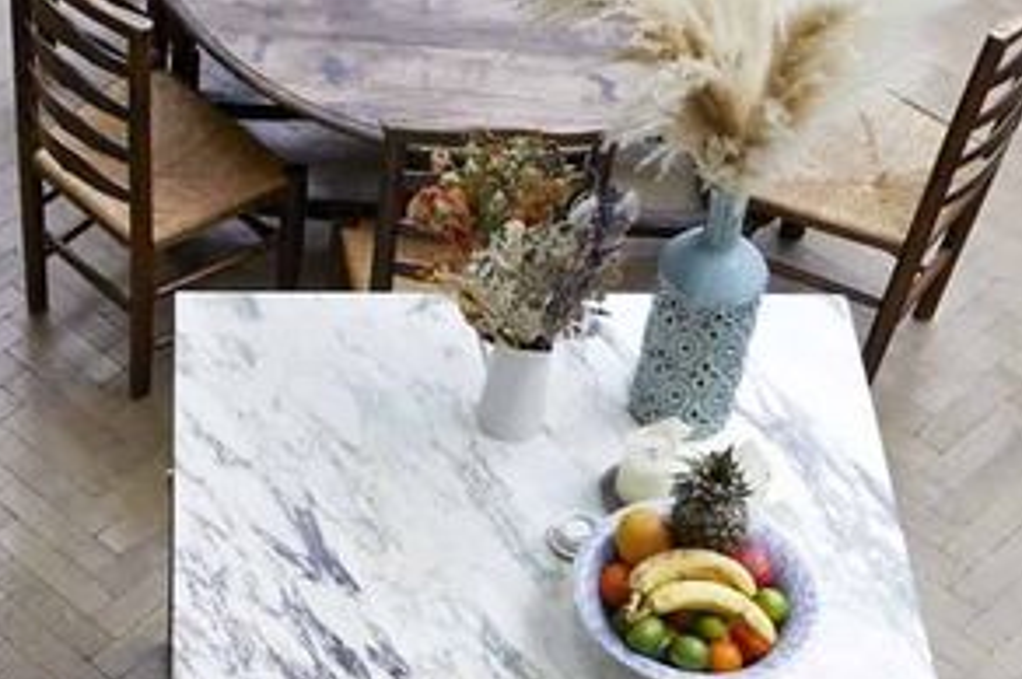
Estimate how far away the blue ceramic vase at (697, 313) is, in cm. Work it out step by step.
Endpoints: (732, 195), (677, 423)
True span: about 34.4 cm
Span in pixels = sqrt((732 - 677)^2 + (423 - 195)^2) = 235 px
Focal length: about 2590 px
Distance from the camera = focal length * true span / span in pixels = 2590 * 34.4 / 235 = 379.1 cm
